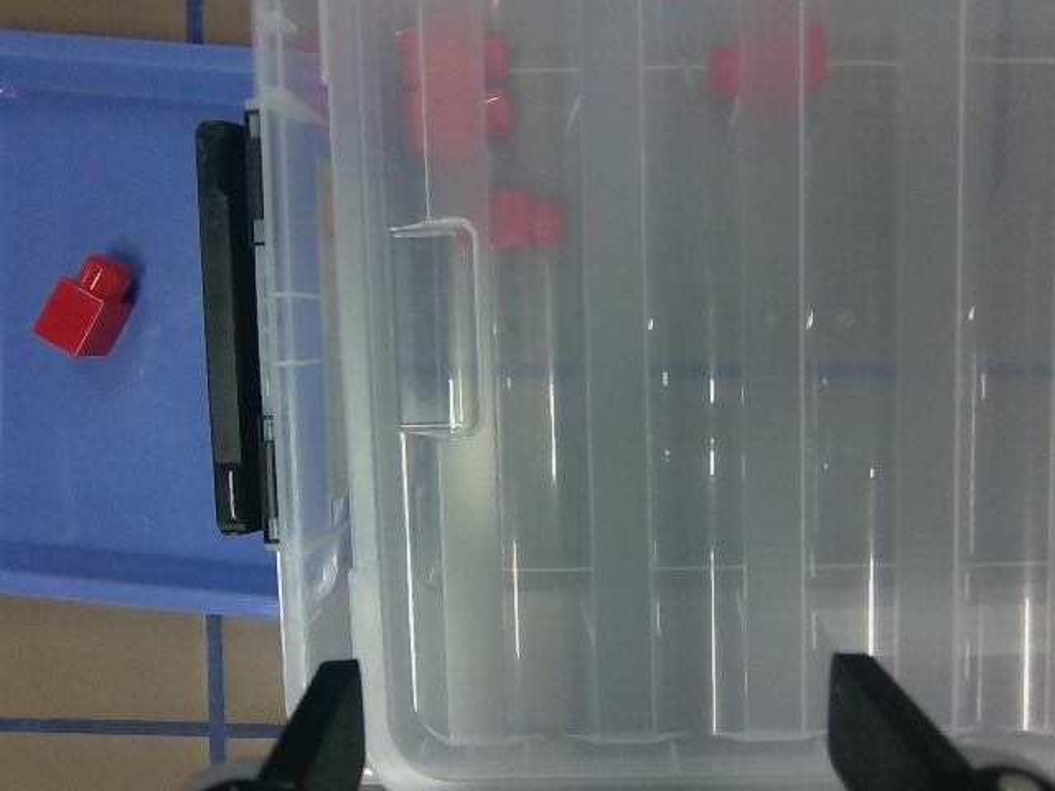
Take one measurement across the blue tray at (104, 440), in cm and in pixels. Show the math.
Physical size ≈ 33.8 cm
Opposite edges: (138, 42), (138, 603)
Size in the image = 603 − 42 = 561 px
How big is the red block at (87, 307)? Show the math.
Physical size ≈ 5.9 cm
Opposite edges: (66, 349), (113, 261)
Size in the image = √((113 − 66)² + (349 − 261)²) = 100 px
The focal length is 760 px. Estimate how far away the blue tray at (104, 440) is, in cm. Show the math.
Depth = focal length × physical size ÷ size in the image = 760 × 33.8 ÷ 561 = 45.8 cm
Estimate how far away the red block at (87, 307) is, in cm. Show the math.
Depth = focal length × physical size ÷ size in the image = 760 × 5.9 ÷ 100 = 44.8 cm
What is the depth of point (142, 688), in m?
0.499
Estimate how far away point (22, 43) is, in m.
0.440
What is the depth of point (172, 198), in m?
0.470
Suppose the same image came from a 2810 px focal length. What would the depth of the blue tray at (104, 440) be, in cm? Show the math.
Depth = focal length × physical size ÷ size in the image = 2810 × 33.8 ÷ 561 = 169.3 cm
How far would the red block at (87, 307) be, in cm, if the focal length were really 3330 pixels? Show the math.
Depth = focal length × physical size ÷ size in the image = 3330 × 5.9 ÷ 100 = 196.5 cm
